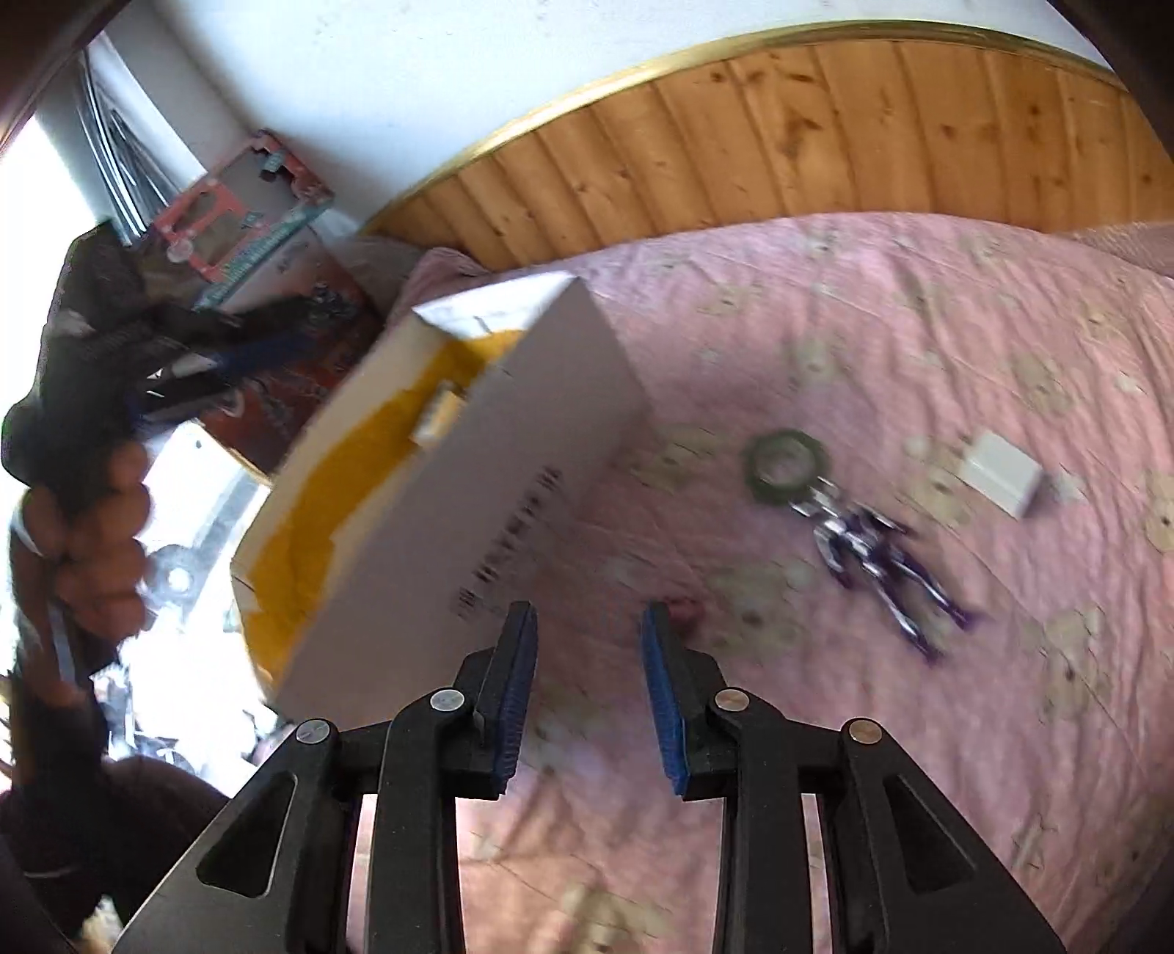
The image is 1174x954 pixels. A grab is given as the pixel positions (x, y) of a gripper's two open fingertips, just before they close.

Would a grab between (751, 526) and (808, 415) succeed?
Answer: Yes

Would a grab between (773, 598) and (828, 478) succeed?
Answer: No

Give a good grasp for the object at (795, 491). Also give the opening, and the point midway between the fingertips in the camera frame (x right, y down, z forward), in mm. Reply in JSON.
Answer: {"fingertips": [[763, 521], [801, 419]], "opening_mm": 77, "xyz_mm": [116, -18, 246]}

